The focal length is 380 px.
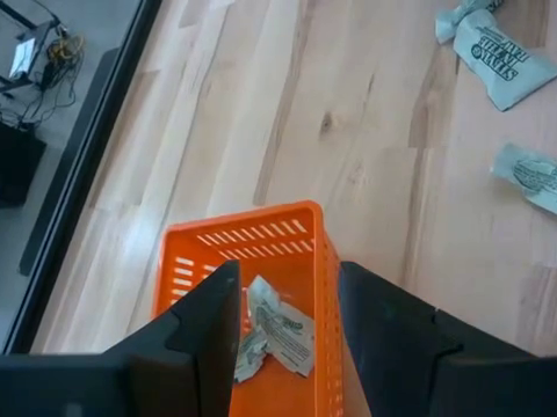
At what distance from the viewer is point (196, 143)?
345 mm

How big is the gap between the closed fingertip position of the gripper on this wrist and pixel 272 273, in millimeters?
148

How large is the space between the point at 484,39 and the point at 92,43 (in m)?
2.780

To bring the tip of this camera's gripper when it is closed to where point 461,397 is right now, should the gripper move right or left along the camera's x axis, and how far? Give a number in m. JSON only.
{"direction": "right", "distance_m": 0.022}

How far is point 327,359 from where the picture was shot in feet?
0.579

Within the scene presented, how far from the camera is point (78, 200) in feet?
1.317

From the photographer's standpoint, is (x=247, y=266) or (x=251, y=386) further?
(x=247, y=266)

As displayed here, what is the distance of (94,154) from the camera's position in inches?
16.30

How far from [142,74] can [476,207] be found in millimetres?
384

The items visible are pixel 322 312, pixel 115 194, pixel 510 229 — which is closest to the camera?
pixel 322 312

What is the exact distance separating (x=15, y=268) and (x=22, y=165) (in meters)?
0.632

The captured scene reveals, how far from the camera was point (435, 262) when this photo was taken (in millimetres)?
212

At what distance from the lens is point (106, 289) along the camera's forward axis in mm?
339

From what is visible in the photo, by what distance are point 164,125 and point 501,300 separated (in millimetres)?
323

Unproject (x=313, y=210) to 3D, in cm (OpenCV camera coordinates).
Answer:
(1.8, 0.1, 19.4)

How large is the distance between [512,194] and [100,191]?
371mm

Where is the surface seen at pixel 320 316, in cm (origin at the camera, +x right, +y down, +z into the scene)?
(1.9, 5.0, 17.5)

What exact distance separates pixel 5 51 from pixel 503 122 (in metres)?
3.708

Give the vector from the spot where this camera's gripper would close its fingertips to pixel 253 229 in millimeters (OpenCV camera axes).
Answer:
(-19, -7, 115)

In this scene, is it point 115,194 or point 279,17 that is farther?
point 115,194

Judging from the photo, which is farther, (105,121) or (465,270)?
(105,121)

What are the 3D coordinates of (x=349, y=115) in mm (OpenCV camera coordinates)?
(50, -67, 272)

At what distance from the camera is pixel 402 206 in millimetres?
231

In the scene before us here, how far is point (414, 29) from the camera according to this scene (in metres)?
0.270

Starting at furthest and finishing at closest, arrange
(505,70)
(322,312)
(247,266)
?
(247,266), (505,70), (322,312)

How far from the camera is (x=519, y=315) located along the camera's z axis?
0.186m

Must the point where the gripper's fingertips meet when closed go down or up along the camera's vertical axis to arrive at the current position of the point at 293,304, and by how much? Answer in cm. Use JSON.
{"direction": "down", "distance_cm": 4.1}
